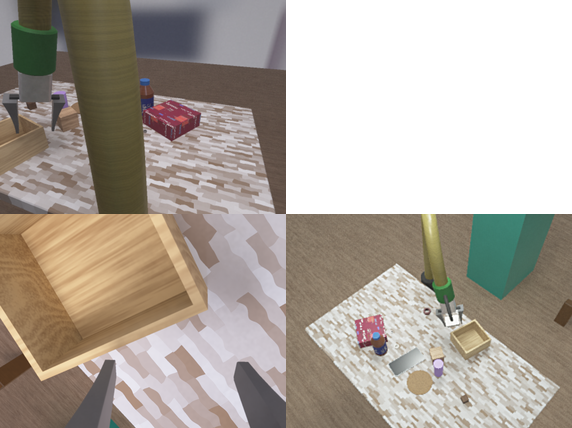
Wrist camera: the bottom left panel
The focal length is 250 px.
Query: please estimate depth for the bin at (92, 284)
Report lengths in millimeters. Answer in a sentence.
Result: The distance from the camera to the bin at (92, 284) is 210 millimetres.
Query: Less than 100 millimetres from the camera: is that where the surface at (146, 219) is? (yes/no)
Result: No.
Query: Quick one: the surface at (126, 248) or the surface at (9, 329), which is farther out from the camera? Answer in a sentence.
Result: Checking the surface at (9, 329) against the surface at (126, 248), the farther from the camera turns out to be the surface at (126, 248).
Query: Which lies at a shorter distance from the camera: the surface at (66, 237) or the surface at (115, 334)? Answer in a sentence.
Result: Comparing the surface at (66, 237) and the surface at (115, 334), the smaller distance from the camera belongs to the surface at (115, 334).
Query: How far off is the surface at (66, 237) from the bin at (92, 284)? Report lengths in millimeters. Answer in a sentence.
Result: The surface at (66, 237) lies at a distance from the bin at (92, 284) of about 43 millimetres.
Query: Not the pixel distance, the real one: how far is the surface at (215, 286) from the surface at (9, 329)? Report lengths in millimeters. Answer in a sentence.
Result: Measured in 3D, the distance from the surface at (215, 286) to the surface at (9, 329) is 150 millimetres.
